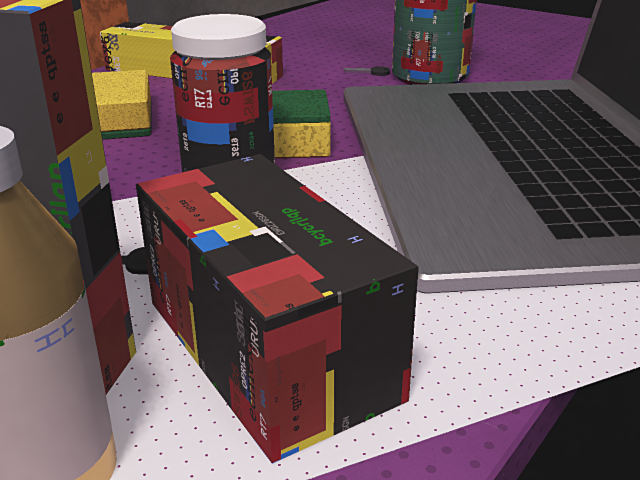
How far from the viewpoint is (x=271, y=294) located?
27.7 cm

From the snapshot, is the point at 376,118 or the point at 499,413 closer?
the point at 499,413

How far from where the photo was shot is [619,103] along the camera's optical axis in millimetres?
611

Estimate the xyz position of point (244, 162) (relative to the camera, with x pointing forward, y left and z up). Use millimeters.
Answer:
(384, 39, 40)

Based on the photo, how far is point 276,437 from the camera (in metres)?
0.294

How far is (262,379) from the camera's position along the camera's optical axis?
0.282 metres

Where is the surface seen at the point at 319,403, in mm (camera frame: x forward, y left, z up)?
(299, 0, -66)

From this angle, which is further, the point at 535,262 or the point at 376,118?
the point at 376,118

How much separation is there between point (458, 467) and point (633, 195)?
0.264 m

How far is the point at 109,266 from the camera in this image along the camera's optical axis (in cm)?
32.5

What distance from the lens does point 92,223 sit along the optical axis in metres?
0.306

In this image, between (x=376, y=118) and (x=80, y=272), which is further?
(x=376, y=118)

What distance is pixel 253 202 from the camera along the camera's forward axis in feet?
1.128

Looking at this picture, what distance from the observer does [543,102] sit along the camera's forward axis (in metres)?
0.640

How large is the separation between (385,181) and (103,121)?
0.244 metres

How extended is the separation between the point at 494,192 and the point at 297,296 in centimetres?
25.1

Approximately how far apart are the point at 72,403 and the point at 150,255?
0.406ft
